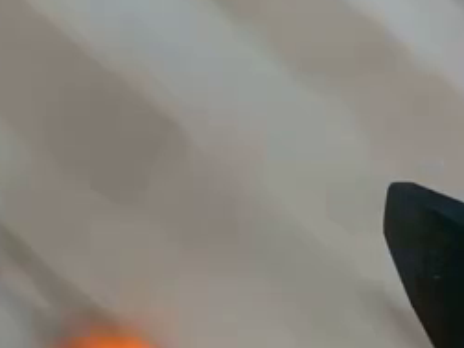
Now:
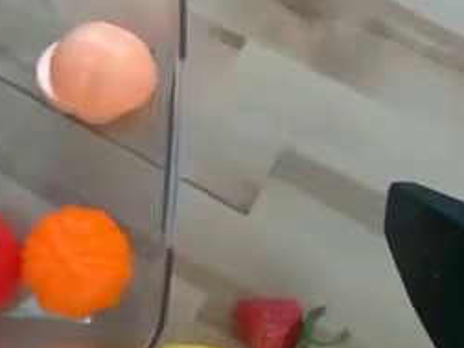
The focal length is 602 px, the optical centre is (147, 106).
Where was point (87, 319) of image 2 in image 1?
out of view
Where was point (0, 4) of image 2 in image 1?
out of view
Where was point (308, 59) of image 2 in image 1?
out of view
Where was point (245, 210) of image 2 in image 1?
out of view
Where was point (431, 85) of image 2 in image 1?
out of view
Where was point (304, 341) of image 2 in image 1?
out of view
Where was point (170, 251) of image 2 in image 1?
out of view
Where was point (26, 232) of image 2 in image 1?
out of view
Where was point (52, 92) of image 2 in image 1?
out of view
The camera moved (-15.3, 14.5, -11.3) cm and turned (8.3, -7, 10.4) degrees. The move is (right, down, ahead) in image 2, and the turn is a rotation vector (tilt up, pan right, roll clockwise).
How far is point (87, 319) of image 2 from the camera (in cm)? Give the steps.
In image 1: out of view, so can't triangulate
Depth by eye: about 30.3 cm
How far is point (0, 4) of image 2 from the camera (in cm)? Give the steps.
In image 1: out of view, so can't triangulate
Depth by eye: about 35.1 cm
